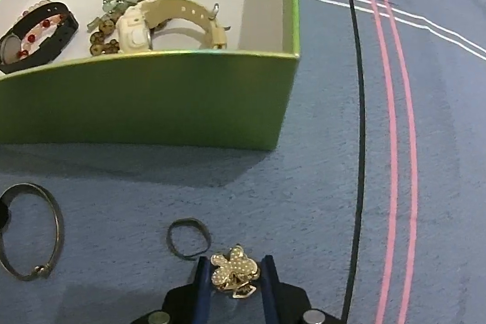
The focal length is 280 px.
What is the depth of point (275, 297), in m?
0.093
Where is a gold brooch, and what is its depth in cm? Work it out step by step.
Location: (235, 270)
Edges: (215, 253), (253, 292)
Size in the image = sqrt((253 - 215)^2 + (292 - 253)^2) = 54 px
Physical size ≈ 2.5 cm
Depth = focal length * physical size / size in the image = 280 * 2.5 / 54 = 13.0 cm
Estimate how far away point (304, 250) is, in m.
0.133
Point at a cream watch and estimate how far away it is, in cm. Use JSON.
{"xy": [182, 9], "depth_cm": 14.8}
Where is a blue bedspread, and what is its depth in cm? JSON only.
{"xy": [470, 254], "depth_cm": 12.7}
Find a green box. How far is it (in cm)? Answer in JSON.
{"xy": [83, 110], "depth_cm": 10.9}
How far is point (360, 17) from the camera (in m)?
0.170
